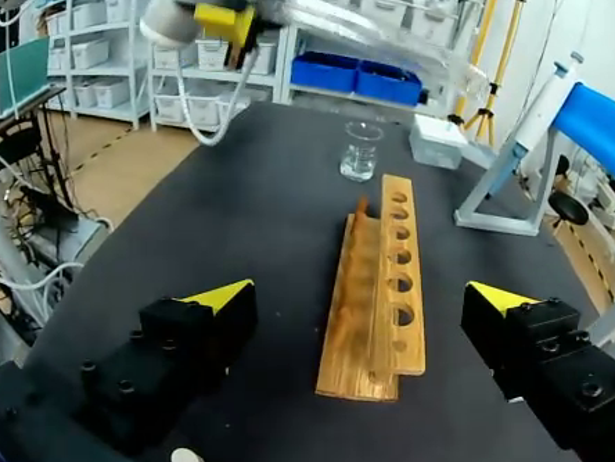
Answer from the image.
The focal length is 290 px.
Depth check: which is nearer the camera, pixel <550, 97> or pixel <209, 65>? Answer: pixel <550, 97>
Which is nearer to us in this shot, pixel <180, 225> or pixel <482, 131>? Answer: pixel <180, 225>
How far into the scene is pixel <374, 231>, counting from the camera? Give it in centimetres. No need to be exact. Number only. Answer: 36
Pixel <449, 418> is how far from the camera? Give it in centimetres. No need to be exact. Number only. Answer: 20
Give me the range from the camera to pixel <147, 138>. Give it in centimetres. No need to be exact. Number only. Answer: 210
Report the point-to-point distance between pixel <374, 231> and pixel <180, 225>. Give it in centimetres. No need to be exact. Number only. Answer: 25
